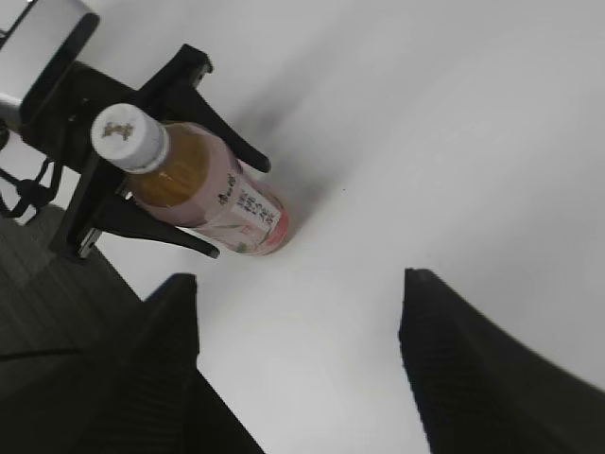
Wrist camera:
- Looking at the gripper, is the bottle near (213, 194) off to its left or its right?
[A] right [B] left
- B
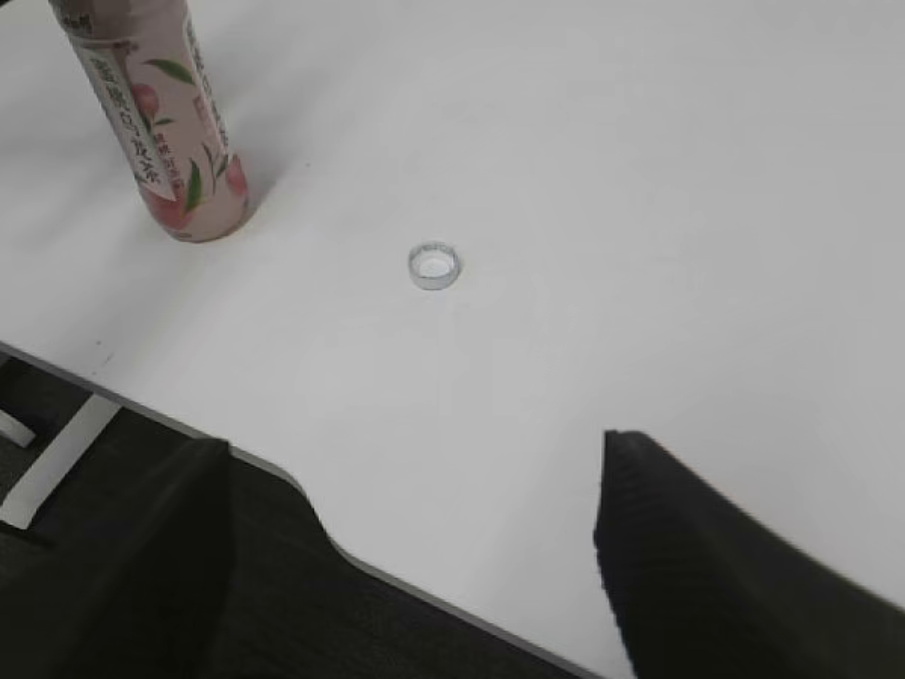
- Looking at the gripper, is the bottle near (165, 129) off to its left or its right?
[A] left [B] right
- A
